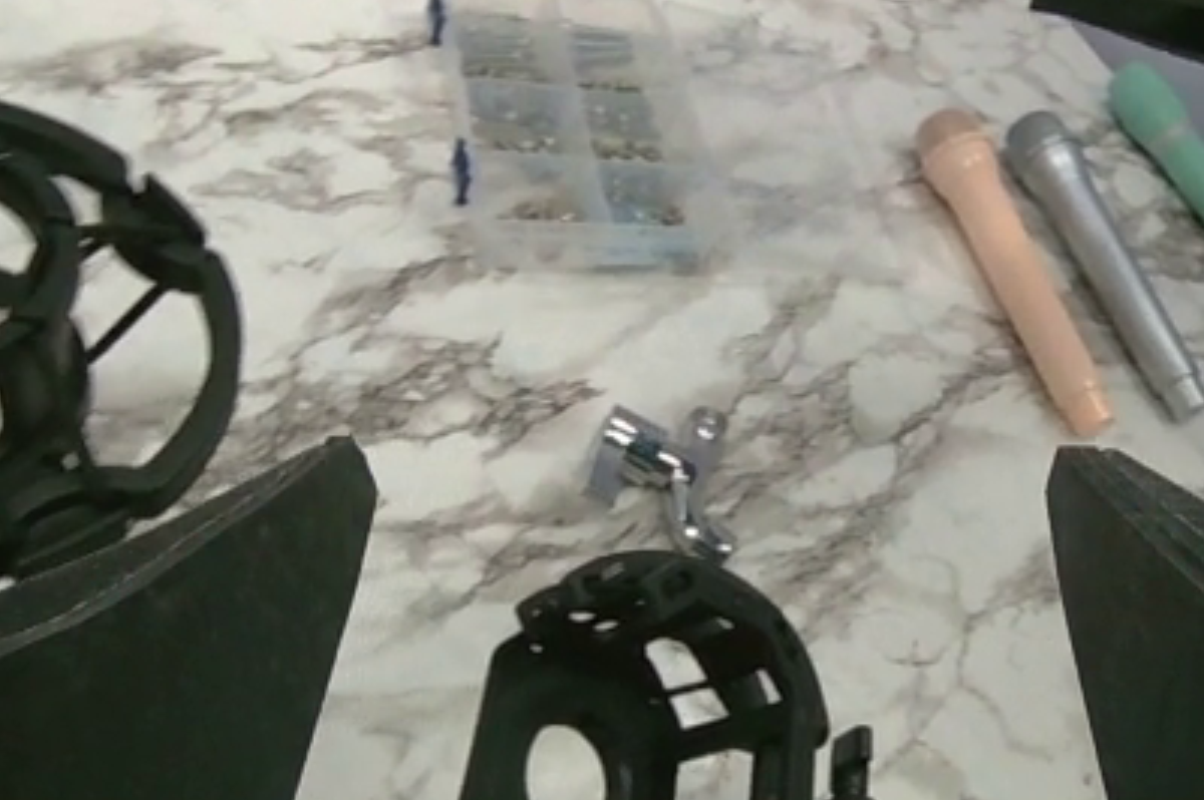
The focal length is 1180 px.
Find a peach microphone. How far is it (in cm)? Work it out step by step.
Pixel: (955, 151)
Endpoints: (936, 116), (1095, 434)
Apparent span = sqrt((1095 - 936)^2 + (434 - 116)^2) = 356 px
Real span: about 22.9 cm
Depth = focal length * real span / apparent span = 1180 * 22.9 / 356 = 75.9 cm
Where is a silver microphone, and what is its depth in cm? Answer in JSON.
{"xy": [1042, 151], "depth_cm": 79.6}
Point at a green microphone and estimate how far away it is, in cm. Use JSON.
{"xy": [1151, 112], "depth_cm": 88.8}
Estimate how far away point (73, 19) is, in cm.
60.3
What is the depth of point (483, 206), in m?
0.615
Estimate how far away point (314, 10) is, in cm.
67.1
